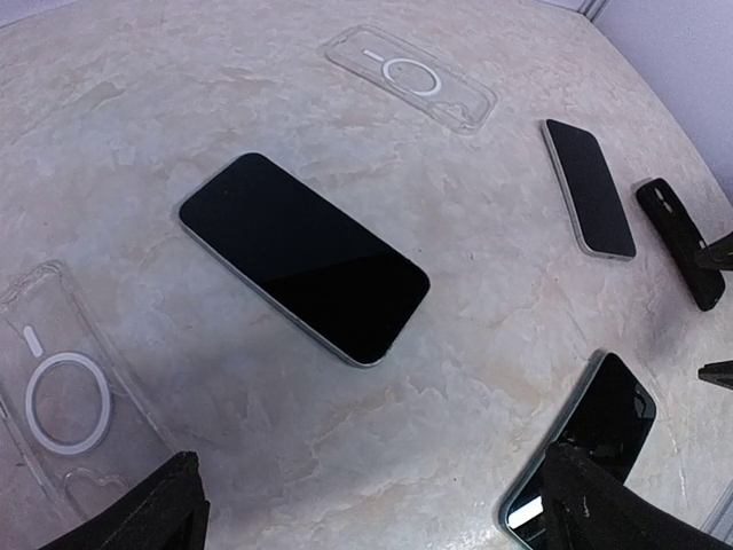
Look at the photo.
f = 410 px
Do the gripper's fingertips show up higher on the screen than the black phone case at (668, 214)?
no
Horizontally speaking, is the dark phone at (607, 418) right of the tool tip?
yes
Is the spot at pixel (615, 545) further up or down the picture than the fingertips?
down
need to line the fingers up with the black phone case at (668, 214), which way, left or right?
right
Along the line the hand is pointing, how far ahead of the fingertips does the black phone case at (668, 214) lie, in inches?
11.0 inches
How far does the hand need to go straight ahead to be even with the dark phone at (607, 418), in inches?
4.0 inches
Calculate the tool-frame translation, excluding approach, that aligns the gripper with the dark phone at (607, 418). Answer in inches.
right 6.4 inches, down 4.0 inches
